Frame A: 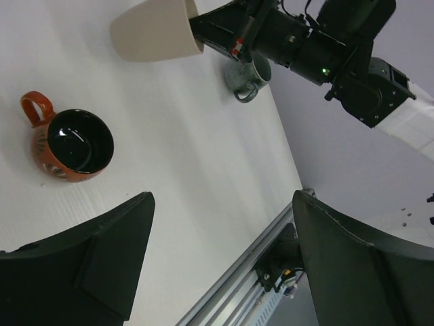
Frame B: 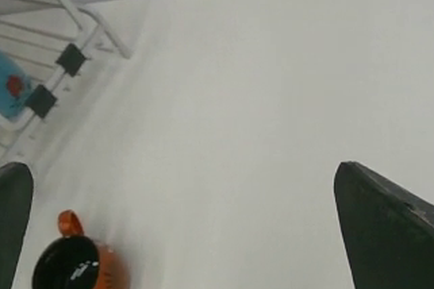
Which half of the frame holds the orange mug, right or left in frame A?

left

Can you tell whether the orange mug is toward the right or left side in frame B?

left

